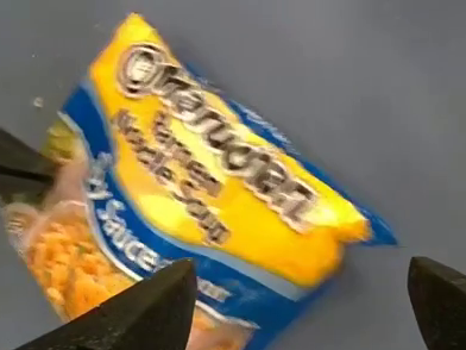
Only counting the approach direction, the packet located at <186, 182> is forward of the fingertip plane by 4 centimetres.
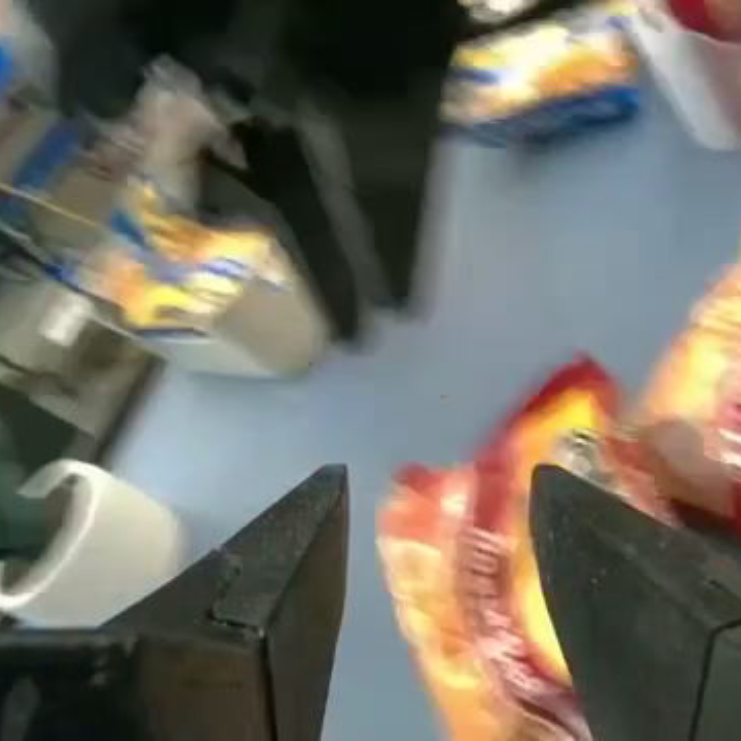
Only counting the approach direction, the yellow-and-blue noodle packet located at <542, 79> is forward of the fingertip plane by 36 centimetres.
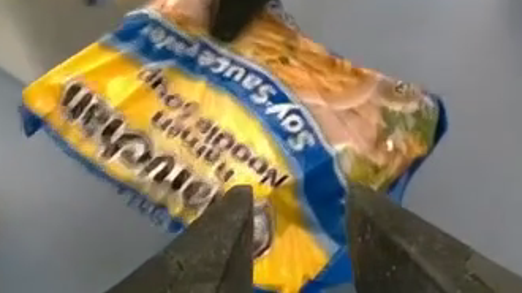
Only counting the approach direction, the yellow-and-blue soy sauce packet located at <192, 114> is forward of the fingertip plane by 7 centimetres.
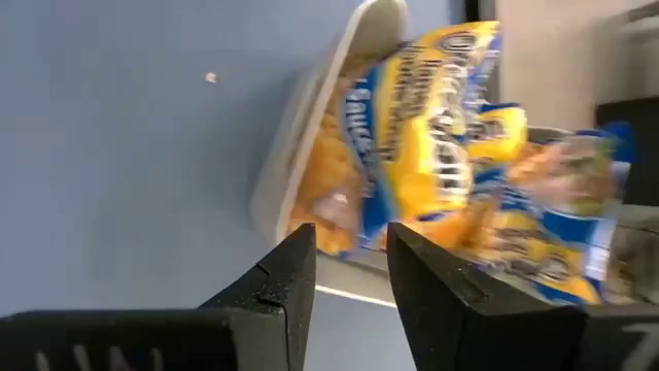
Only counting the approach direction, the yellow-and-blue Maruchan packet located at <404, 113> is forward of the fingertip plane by 5 centimetres.
